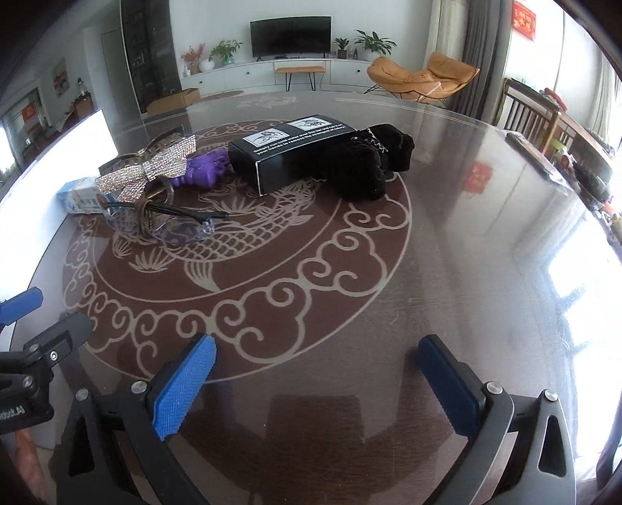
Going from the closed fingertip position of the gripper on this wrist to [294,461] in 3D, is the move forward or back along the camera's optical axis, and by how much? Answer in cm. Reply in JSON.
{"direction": "back", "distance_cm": 3.9}

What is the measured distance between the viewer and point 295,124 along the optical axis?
8.43 inches

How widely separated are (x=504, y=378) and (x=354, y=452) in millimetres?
106

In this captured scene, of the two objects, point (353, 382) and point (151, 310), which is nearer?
point (353, 382)

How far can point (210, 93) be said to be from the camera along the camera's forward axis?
2.195 metres

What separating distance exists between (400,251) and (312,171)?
0.110 metres

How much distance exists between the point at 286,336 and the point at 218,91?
322.5cm

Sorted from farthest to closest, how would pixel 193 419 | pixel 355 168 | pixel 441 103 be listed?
1. pixel 441 103
2. pixel 355 168
3. pixel 193 419

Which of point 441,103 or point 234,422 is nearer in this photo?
point 234,422

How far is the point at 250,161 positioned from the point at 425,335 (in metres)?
0.182

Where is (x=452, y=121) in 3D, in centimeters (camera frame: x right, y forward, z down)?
(29.4, 37.7, -31.0)

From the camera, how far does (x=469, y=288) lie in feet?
0.484

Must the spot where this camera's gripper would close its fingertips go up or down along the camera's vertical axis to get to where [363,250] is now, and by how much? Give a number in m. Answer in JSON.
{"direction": "up", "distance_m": 0.048}

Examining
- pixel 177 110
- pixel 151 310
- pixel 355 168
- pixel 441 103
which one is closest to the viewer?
pixel 151 310

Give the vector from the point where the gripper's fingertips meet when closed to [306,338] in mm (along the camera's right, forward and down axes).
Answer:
(-5, 1, 3)

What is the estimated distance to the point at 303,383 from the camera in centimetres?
11.6

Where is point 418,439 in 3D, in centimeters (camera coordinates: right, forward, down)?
(5.5, 9.4, 9.1)

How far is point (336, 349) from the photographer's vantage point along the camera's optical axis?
0.126 metres

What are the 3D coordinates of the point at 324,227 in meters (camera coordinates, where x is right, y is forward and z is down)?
(0.007, 0.180, -0.030)

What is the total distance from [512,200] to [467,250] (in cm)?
15.5

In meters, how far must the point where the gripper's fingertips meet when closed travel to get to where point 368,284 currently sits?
0.047

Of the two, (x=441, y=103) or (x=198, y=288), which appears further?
(x=441, y=103)

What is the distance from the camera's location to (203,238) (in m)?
0.174

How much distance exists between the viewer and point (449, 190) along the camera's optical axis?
21.6 centimetres

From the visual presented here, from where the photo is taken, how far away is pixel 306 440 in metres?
0.097

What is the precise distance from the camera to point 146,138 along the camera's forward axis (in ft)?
1.121

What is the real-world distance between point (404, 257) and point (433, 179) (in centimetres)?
12.7
